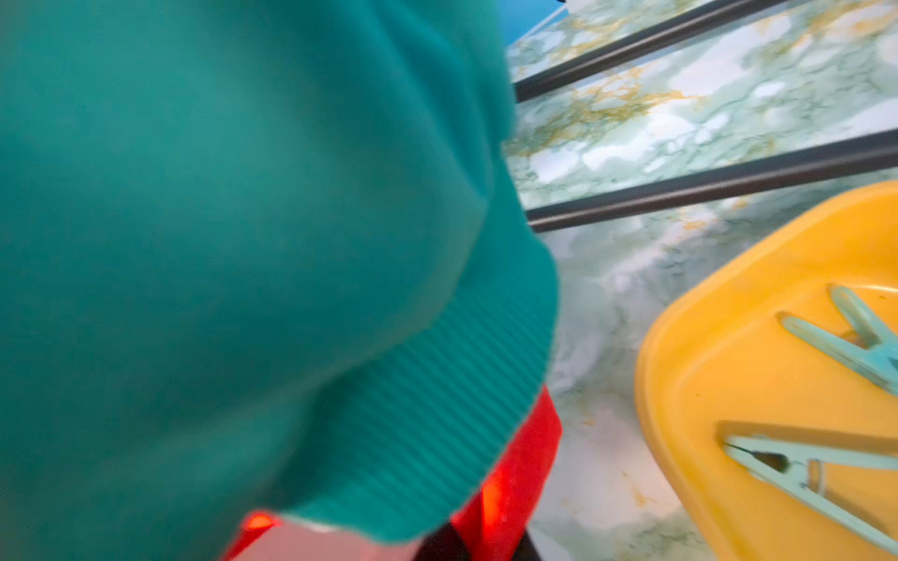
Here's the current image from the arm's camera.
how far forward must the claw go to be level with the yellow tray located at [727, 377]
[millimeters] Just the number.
70
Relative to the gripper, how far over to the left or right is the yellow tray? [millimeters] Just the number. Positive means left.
-138
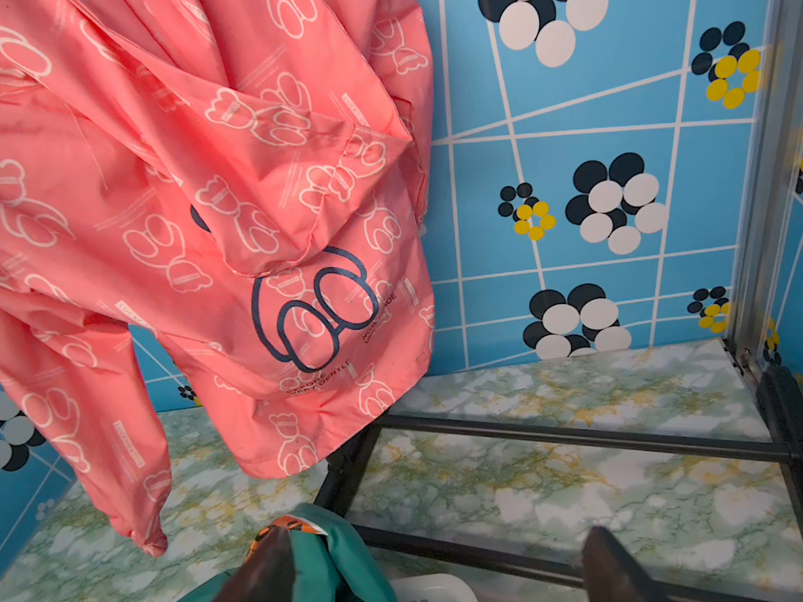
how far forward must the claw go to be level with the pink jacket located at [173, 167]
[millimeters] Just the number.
252
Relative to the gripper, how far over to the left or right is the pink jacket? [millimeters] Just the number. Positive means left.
+186
